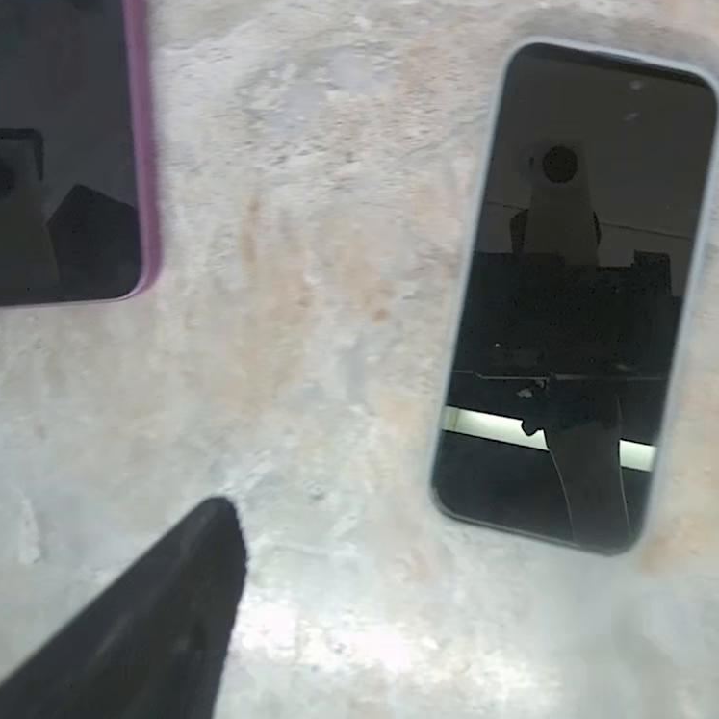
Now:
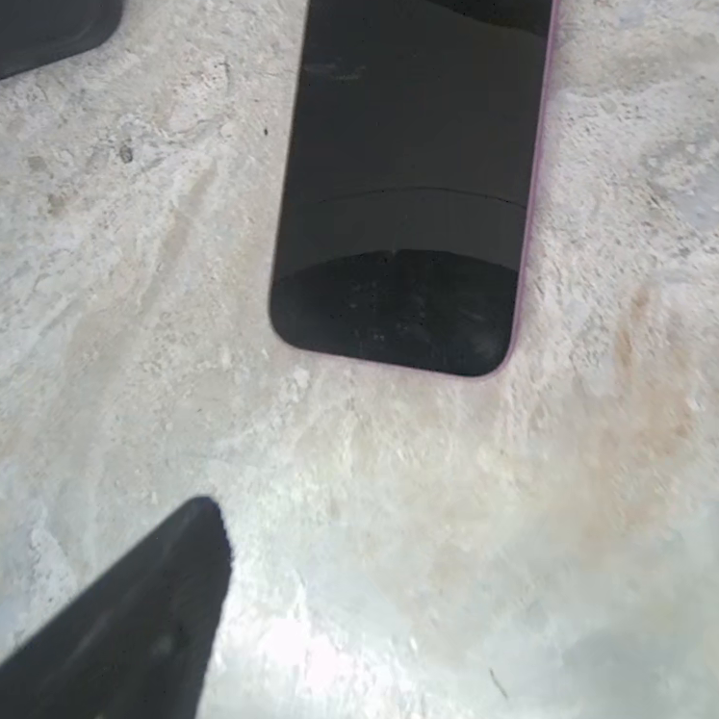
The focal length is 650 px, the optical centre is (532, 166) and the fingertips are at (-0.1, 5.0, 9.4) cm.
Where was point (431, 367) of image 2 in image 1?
[90, 297]
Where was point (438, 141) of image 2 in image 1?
[55, 112]
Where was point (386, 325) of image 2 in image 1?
[43, 272]
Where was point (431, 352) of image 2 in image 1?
[85, 285]
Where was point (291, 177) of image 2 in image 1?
out of view
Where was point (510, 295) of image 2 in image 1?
[135, 224]
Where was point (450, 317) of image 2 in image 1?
[93, 253]
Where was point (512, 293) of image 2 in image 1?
[137, 222]
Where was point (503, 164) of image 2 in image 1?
[112, 119]
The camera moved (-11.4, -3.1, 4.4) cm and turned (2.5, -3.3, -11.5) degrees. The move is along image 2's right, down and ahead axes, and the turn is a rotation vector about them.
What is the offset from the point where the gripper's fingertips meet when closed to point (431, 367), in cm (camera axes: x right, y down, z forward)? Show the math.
Match in image 1: (90, 297)
Lens distortion: small
Without the rotation = (90, 297) rotated by (-2.5, 3.3, 11.5) degrees = (121, 236)
Disparity in x = 121 - 431 = -310 px
Pixels from centre = 121 - 532 = -411 px
Depth = (focal length × move right - pixels from centre × move ahead) / disparity = (650 × (-11.4) - (-411) × 4.4) / (-310) = (-7410 - (-1808.4)) / (-310) = -5601.6 / (-310) = 18.1 cm
Right of the camera ≈ -2.8 cm
Down from the camera ≈ 5.2 cm
From the fingertips = (right, down, depth) - fingertips = (-2.8, 5.2, 18.1) - (-0.1, 5.0, 9.4) = (-2.7, 0.2, 8.7) cm
Between the fingers? no
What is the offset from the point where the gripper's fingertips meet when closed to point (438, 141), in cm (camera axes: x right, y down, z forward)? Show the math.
Match in image 1: (55, 112)
Lens distortion: small
Without the rotation = (55, 112) rotated by (-2.5, 3.3, 11.5) degrees = (129, 56)
Disparity in x = 129 - 438 = -309 px
Pixels from centre = 129 - 532 = -403 px
Depth = (focal length × move right - pixels from centre × move ahead) / disparity = (650 × (-11.4) - (-403) × 4.4) / (-309) = (-7410 - (-1773.2)) / (-309) = -5636.8 / (-309) = 18.2 cm
Right of the camera = (x - centre x) × depth / focal length = (438 - 532) × 18.2 / 650 = -2.6 cm
Down from the camera = (y - centre y) × depth / focal length = (141 - 166) × 18.2 / 650 = -0.7 cm
From the fingertips = (right, down, depth) - fingertips = (-2.6, -0.7, 18.2) - (-0.1, 5.0, 9.4) = (-2.5, -5.7, 8.8) cm
Between the fingers? no
